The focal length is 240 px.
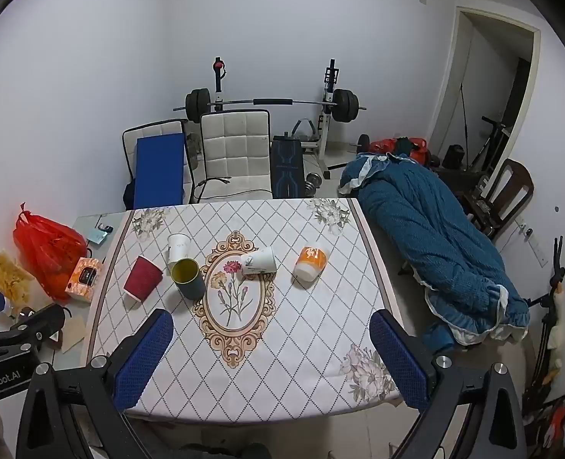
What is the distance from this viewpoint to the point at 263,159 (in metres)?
1.416

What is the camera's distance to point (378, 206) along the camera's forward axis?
5.186 feet

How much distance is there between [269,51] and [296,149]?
3.359 feet

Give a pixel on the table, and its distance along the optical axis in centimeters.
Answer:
(292, 366), 48.3 centimeters

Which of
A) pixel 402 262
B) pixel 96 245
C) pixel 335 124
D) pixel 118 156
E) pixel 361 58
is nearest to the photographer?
pixel 96 245

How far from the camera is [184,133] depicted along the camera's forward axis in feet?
4.005

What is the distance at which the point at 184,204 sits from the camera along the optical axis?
1.272 meters

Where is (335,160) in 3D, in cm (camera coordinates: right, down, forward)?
(59.1, -77.5, 252.3)

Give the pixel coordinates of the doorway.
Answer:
[503,78]

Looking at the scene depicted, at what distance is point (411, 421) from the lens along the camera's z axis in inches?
32.82

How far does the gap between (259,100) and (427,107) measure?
207.1cm

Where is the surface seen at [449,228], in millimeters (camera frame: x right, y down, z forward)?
(1117, -26, 1297)

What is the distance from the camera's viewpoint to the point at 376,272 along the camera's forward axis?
67.3cm

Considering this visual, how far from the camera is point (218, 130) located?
1.268m

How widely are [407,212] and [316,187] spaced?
85.7cm

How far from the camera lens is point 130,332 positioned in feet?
1.613

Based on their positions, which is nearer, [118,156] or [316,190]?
[118,156]

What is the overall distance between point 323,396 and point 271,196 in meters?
1.093

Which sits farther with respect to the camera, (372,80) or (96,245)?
(372,80)
